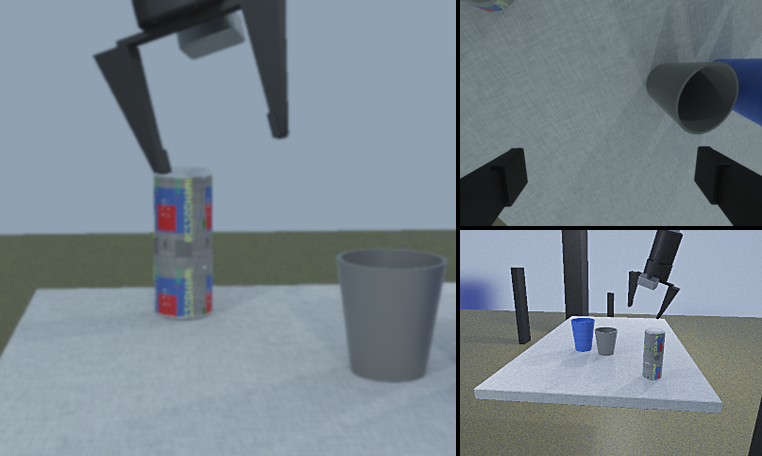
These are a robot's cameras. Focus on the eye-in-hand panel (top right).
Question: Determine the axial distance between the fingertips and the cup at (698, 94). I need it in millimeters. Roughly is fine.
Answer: 160

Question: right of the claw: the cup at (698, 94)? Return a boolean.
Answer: True

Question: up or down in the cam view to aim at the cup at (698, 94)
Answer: up

